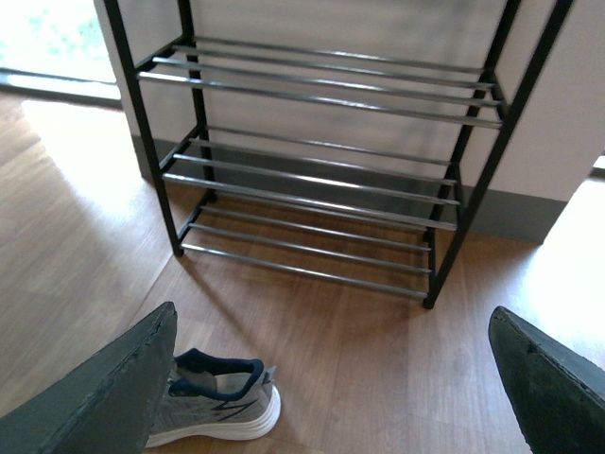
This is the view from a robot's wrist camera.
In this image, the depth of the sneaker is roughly forty-six centimetres.
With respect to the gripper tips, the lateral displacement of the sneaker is eleven centimetres left.
